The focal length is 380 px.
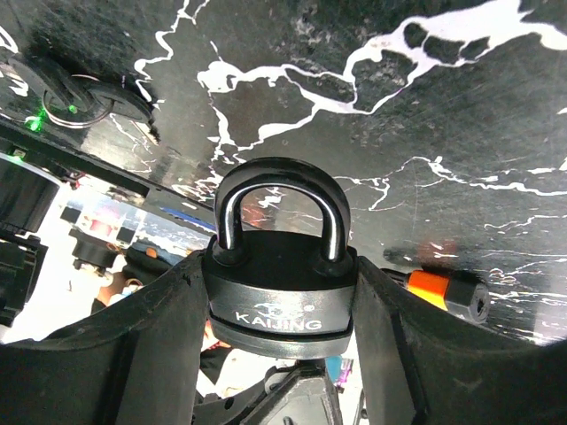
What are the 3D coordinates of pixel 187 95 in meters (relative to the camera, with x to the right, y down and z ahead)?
(-0.033, -0.041, 0.134)

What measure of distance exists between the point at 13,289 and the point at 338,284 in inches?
9.88

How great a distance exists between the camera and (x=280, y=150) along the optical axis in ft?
0.498

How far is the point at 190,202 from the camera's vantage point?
33.1 cm

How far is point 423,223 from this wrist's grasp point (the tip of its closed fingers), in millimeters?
73

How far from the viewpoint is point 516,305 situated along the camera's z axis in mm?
267

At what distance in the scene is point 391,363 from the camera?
88 mm

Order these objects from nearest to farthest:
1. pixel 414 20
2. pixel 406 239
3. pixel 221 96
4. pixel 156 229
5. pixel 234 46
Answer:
pixel 414 20, pixel 234 46, pixel 221 96, pixel 406 239, pixel 156 229

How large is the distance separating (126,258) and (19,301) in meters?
0.950

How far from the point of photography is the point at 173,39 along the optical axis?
4.12 inches

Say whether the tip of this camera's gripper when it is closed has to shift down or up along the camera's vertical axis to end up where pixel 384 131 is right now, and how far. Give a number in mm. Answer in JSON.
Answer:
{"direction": "up", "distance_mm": 43}

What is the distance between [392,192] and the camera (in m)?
0.153

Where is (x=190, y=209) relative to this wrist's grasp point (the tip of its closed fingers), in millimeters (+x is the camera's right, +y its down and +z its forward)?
(-86, -22, 213)

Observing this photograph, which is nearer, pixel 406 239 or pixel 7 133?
pixel 406 239

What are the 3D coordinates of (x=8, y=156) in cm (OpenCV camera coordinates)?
(-21.1, -4.3, 29.2)

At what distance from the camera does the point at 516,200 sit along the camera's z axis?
0.126 m

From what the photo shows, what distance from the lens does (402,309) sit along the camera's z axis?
0.089 m

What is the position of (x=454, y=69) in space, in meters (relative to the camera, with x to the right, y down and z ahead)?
(0.036, -0.030, 0.081)

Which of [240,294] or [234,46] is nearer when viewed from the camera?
[234,46]

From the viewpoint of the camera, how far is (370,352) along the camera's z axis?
10.8cm

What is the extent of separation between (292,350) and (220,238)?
5.0 centimetres

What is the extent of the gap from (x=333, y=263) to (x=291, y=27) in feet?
0.248

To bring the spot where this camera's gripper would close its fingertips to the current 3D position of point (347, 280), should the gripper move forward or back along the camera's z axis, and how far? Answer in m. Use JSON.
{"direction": "back", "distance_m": 0.019}

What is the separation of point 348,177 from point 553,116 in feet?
0.260

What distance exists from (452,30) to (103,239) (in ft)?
3.446

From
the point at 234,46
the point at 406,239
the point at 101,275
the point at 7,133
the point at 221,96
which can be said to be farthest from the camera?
the point at 101,275

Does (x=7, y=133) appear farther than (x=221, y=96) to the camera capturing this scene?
Yes
